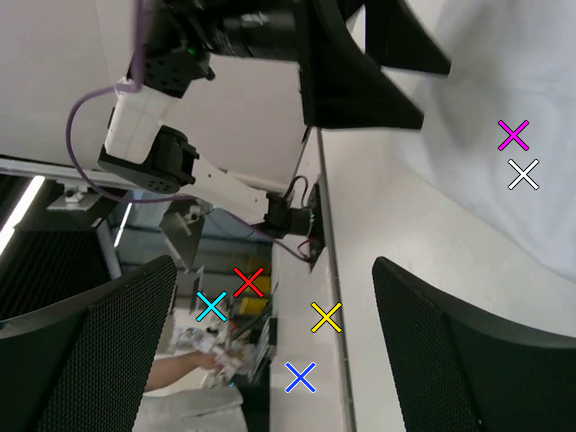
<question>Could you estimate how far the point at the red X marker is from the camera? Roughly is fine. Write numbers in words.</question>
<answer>Five thousand three hundred fifty-five millimetres</answer>
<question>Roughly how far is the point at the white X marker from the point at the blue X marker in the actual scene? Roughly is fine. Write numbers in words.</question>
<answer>Six hundred sixty-four millimetres</answer>
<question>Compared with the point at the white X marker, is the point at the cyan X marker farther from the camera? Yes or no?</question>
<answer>Yes</answer>
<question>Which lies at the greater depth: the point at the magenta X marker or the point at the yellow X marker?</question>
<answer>The point at the yellow X marker</answer>
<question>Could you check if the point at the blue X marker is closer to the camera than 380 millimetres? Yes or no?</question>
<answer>No</answer>
